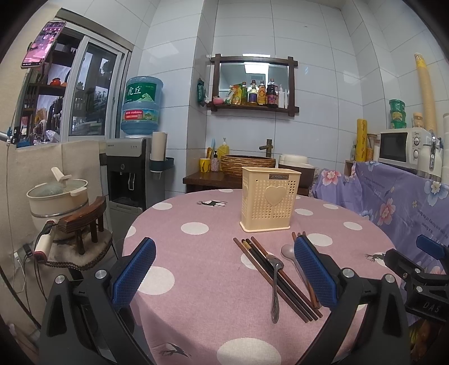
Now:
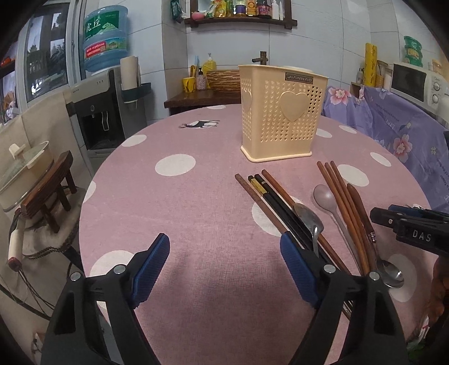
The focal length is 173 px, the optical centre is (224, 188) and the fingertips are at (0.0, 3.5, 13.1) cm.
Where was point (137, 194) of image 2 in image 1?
[169, 240]
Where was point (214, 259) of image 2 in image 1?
[215, 276]
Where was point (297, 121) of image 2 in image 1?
[277, 205]
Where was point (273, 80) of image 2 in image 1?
[261, 179]
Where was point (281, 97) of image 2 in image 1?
[266, 190]
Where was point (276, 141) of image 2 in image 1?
[262, 219]
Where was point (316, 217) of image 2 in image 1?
[280, 262]
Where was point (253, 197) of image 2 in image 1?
[242, 250]
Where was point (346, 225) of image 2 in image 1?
[300, 266]
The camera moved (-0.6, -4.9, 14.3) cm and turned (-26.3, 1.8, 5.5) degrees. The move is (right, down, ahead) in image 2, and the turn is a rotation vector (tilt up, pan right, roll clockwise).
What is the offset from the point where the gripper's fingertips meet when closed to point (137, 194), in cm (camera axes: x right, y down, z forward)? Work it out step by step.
Match in image 1: (169, 240)
Lens distortion: too large to triangulate
Estimated depth ~ 22.5 cm
Right of the camera ~ -12.5 cm
Down from the camera ~ 0.8 cm
From the fingertips = (right, down, depth) - fingertips = (-12.5, 0.8, 22.5) - (0.0, 3.5, 13.1) = (-12.5, -2.7, 9.4) cm
Between the fingers? no
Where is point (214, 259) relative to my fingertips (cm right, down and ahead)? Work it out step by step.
Match in image 1: (215, 276)
Lens distortion: too large to triangulate
Estimated depth ~ 15.2 cm
Right of the camera ~ -1.0 cm
Down from the camera ~ 6.6 cm
From the fingertips = (right, down, depth) - fingertips = (-1.0, 6.6, 15.2) - (0.0, 3.5, 13.1) = (-1.0, 3.1, 2.1) cm
Between the fingers? no
